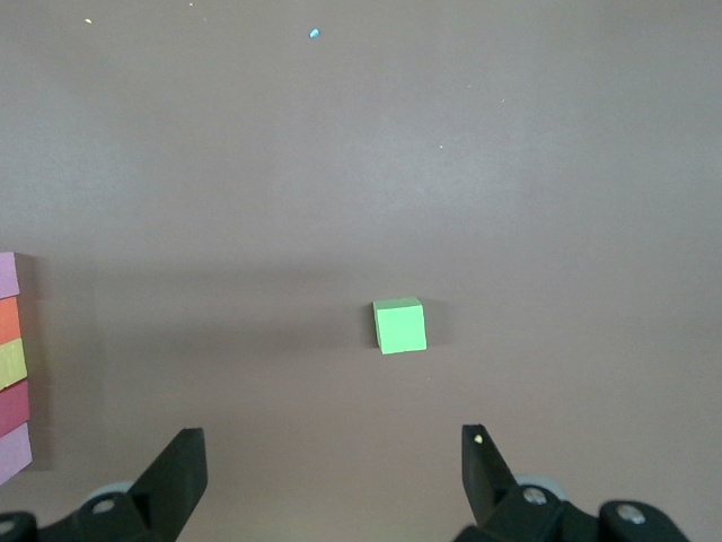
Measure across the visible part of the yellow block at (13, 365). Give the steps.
Real span ≈ 5.9 cm
Opposite edges: (13, 340), (13, 383)
Span in pixels = 383 - 340 = 43 px
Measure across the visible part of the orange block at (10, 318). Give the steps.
Real span ≈ 5.9 cm
Opposite edges: (10, 297), (10, 340)
Span in pixels = 340 - 297 = 43 px
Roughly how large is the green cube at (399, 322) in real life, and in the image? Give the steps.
Real span ≈ 6.8 cm
Opposite edges: (397, 300), (403, 351)
Span in pixels = √((403 - 397)² + (351 - 300)²) = 51 px
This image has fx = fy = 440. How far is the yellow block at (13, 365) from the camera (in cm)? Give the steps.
Distance from the camera = focal length × real span / span in pixels = 440 × 5.9 / 43 = 60.4 cm
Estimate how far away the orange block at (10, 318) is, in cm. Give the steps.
Distance from the camera = focal length × real span / span in pixels = 440 × 5.9 / 43 = 60.4 cm
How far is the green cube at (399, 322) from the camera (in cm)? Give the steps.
Distance from the camera = focal length × real span / span in pixels = 440 × 6.8 / 51 = 58.7 cm
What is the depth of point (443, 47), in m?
0.572
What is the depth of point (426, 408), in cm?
64.2
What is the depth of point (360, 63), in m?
0.573
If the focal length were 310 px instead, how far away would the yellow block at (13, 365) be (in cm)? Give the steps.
Distance from the camera = focal length × real span / span in pixels = 310 × 5.9 / 43 = 42.5 cm
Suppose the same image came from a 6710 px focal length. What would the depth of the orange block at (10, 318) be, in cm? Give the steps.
Distance from the camera = focal length × real span / span in pixels = 6710 × 5.9 / 43 = 920.7 cm
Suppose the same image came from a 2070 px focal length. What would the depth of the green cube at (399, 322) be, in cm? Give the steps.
Distance from the camera = focal length × real span / span in pixels = 2070 × 6.8 / 51 = 276.0 cm
